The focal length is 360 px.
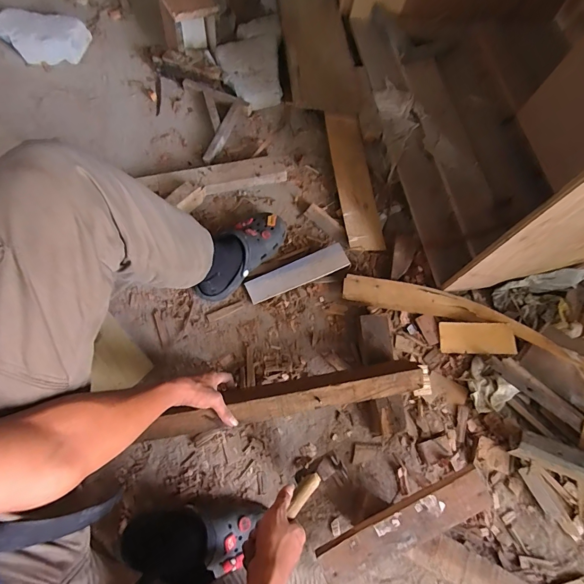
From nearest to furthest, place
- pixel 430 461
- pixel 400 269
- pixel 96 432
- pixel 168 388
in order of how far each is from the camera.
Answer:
pixel 96 432 < pixel 168 388 < pixel 430 461 < pixel 400 269

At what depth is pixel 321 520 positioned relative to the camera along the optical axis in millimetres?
682

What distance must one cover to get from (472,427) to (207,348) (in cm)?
58.3

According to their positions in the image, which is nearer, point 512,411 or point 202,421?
point 202,421

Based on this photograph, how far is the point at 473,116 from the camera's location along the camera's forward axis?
101.6cm

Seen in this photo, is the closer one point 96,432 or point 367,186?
point 96,432

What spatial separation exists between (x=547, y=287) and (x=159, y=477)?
0.936 m

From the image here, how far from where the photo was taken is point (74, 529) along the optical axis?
1.270ft

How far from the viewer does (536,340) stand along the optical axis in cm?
78.2

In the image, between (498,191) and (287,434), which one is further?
(498,191)

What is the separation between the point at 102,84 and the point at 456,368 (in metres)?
1.188

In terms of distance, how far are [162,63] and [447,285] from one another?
93.9 centimetres

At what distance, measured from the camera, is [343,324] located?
823mm

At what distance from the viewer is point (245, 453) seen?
0.708m

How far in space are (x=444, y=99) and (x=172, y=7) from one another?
2.476 feet

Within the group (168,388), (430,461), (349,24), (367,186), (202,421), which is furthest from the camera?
(349,24)

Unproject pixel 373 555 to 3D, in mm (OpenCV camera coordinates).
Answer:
(137, 440, 606)

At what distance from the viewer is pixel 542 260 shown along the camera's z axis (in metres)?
0.752

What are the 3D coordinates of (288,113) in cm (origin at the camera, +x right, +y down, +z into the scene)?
(-0.9, -49.5, 100.4)

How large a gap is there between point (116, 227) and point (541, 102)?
0.980 metres

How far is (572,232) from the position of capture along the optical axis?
2.072 feet

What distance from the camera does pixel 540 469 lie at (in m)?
0.742

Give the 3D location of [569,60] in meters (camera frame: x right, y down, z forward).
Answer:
(0.620, -0.518, 0.810)
